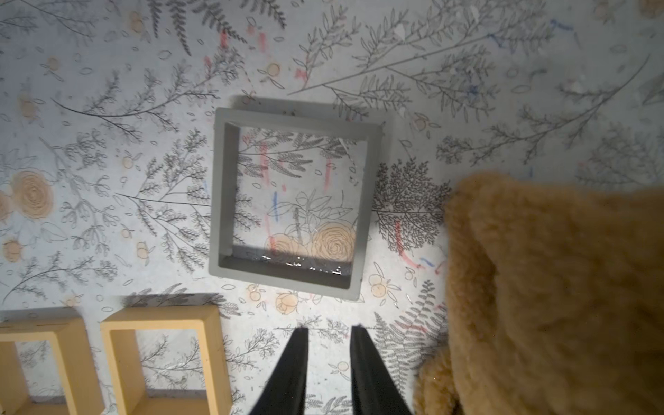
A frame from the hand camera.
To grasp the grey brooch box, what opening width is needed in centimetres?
11.2 cm
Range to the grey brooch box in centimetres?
16.8 cm
